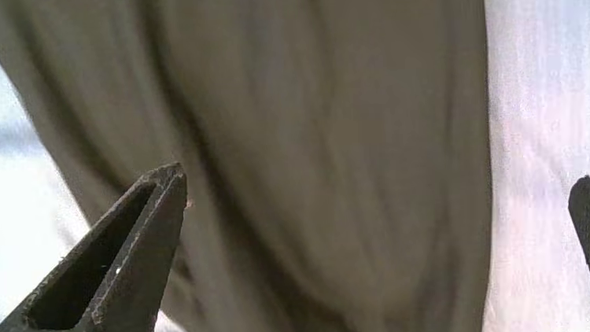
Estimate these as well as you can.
Measured point to point, the garment at 303,155 and point 354,166 are 2.1 cm apart.
Of the two, point 426,42 and point 448,308, the one nearest the camera is point 426,42.
Looking through the camera, the garment at 303,155 is about 20.2 cm away.
The estimated depth of point 354,166 from the camera is 19.9 cm.
The camera depth at point 292,156 is 20.3 cm.
Point 433,252 lies at roughly 21.3 cm from the camera.
In camera coordinates, point 414,285 has a depth of 22.2 cm.
